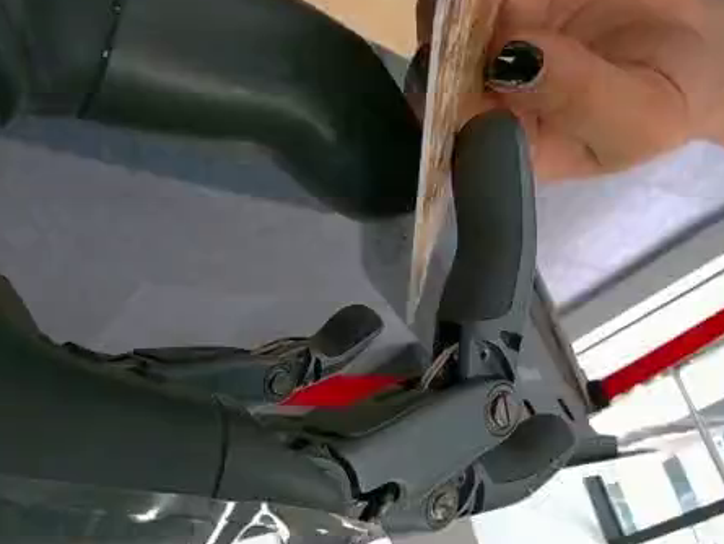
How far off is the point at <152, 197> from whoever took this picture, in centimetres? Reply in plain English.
The estimated depth of the point at <152, 197> from the camera is 199.0 cm.
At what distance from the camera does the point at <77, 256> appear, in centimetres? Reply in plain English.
The z-distance from the camera to the point at <77, 256> is 214.8 cm.
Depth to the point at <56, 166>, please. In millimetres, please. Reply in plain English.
Seen from the camera, the point at <56, 166> lies at a depth of 1804 mm.
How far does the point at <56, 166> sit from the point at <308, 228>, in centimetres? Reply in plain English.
The actual distance between the point at <308, 228> and the point at <56, 166> is close to 77.9 cm.
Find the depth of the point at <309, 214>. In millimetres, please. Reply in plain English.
The range from the camera to the point at <309, 214> is 2242 mm.
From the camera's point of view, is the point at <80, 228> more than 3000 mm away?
nope
